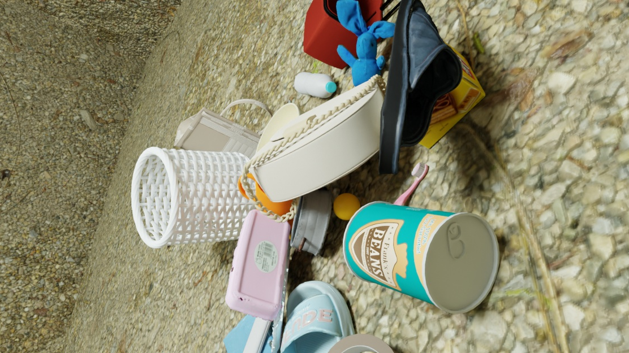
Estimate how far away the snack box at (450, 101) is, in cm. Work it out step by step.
Edge pixels: (461, 53), (428, 148)
Real size: about 12.9 cm
Size in pixels = sqrt((461 - 428)^2 + (148 - 53)^2) = 101 px
Focal length: about 520 px
Distance = focal length * real size / size in pixels = 520 * 12.9 / 101 = 66.4 cm
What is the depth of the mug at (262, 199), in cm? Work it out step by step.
Edge pixels: (237, 185), (293, 220)
Real size: about 11.0 cm
Size in pixels = sqrt((293 - 237)^2 + (220 - 185)^2) = 66 px
Distance = focal length * real size / size in pixels = 520 * 11.0 / 66 = 86.7 cm
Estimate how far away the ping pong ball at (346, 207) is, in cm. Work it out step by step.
Edge pixels: (332, 205), (360, 205)
Real size: about 4.1 cm
Size in pixels = 360 - 332 = 28 px
Distance = focal length * real size / size in pixels = 520 * 4.1 / 28 = 76.1 cm
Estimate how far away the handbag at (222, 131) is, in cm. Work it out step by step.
Edge pixels: (178, 126), (260, 136)
Real size: about 17.3 cm
Size in pixels = sqrt((260 - 178)^2 + (136 - 126)^2) = 83 px
Distance = focal length * real size / size in pixels = 520 * 17.3 / 83 = 108.4 cm
